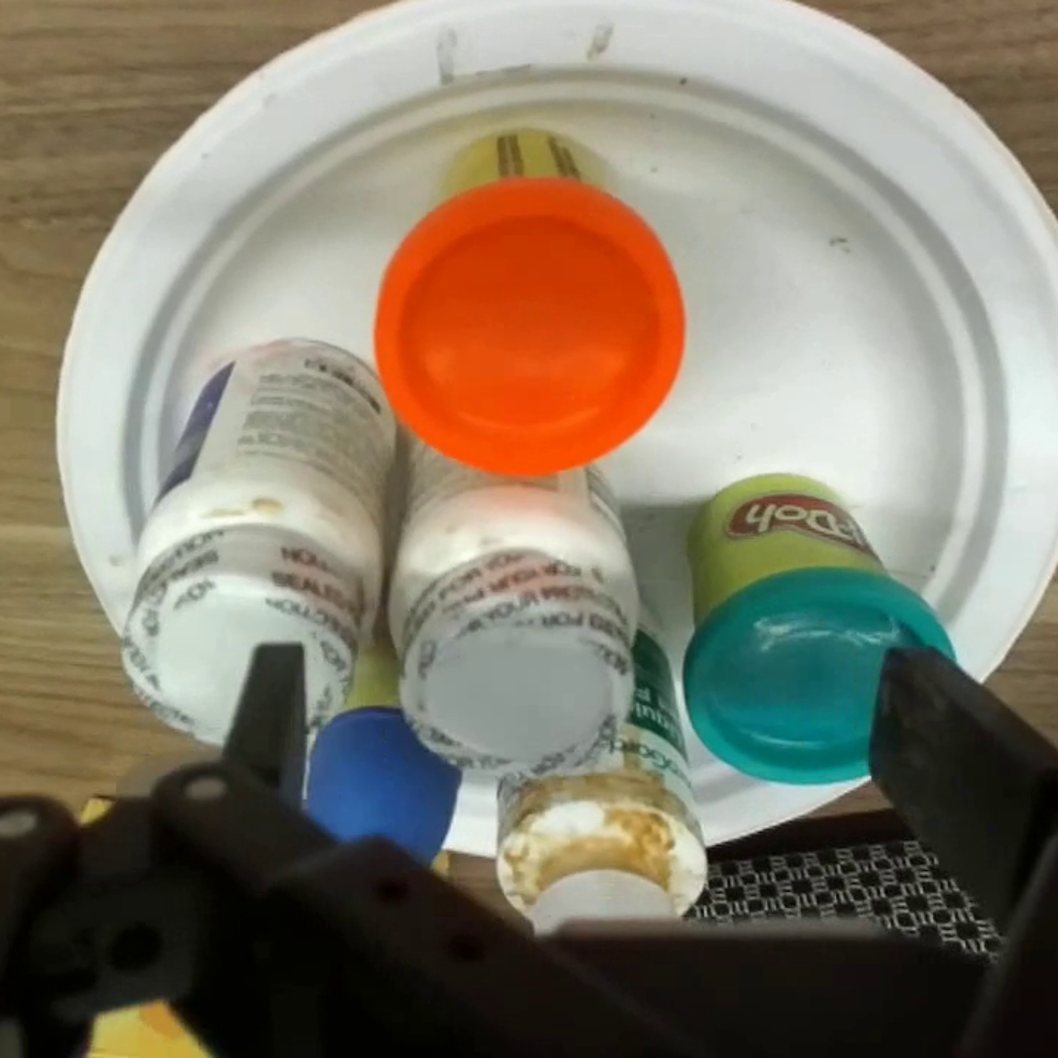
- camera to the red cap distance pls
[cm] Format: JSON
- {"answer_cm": 17.6}
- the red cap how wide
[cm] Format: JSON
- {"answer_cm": 5.0}
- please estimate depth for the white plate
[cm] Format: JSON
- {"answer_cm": 22.8}
